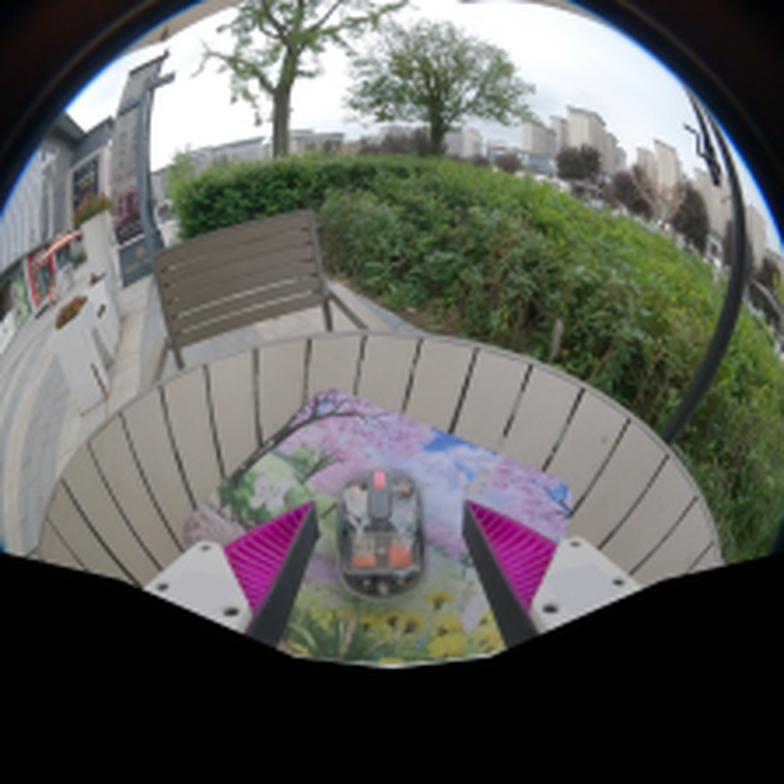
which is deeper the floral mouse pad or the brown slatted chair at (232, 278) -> the brown slatted chair
